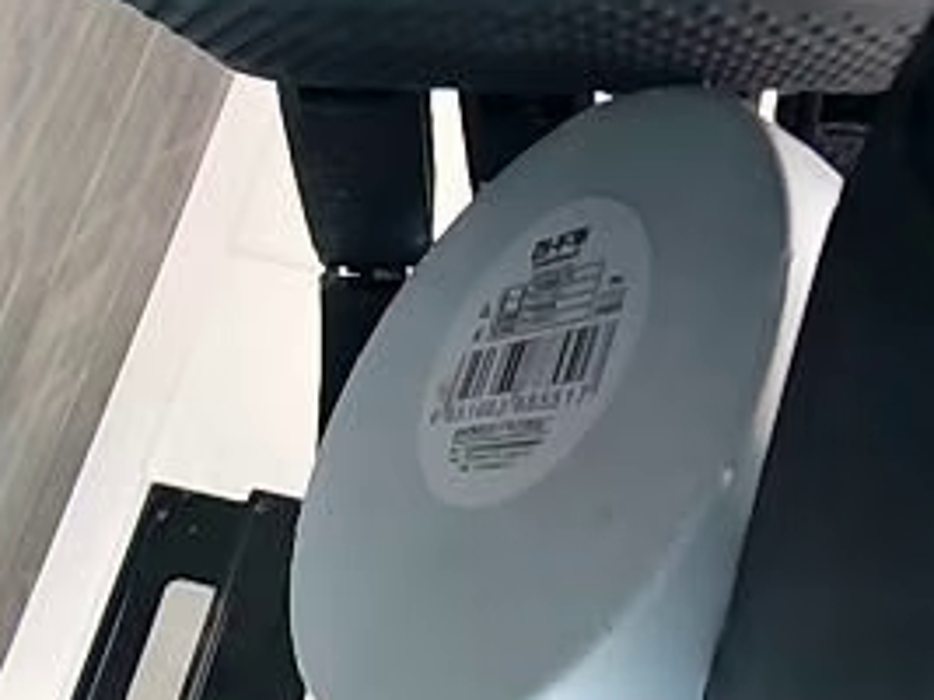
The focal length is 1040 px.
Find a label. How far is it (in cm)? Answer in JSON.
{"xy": [529, 365], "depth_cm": 9.6}
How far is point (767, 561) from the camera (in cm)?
6.7
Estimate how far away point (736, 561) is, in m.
0.071
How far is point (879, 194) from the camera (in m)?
0.061
